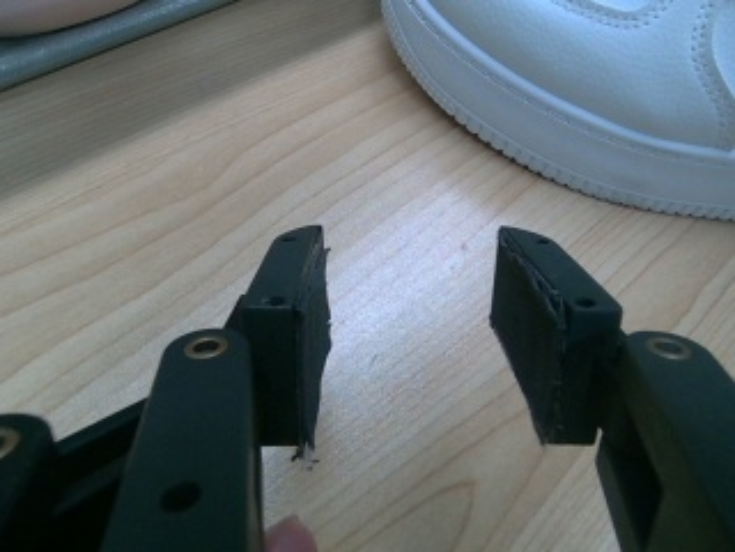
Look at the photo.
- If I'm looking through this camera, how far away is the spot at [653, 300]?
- 16.2 centimetres.
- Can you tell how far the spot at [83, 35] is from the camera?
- 18.3 centimetres.
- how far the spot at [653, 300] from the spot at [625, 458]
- 10.9 centimetres.
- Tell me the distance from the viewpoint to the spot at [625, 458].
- 7.1 centimetres.
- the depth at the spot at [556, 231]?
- 17.2 centimetres.
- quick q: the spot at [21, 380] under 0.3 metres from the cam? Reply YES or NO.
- YES.
